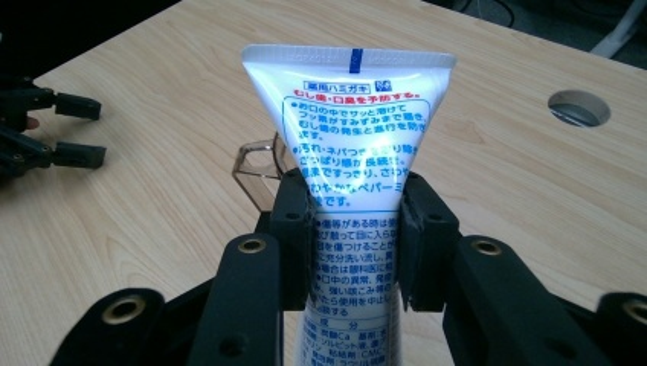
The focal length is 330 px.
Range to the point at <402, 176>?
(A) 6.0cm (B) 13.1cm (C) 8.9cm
C
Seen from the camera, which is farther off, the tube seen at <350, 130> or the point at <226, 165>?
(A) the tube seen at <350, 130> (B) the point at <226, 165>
B
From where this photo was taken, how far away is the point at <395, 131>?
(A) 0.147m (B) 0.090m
B
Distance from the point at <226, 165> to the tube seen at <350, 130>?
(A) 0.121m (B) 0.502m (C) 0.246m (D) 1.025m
C
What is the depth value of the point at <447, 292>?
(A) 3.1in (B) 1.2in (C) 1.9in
A
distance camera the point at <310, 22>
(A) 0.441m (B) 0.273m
A
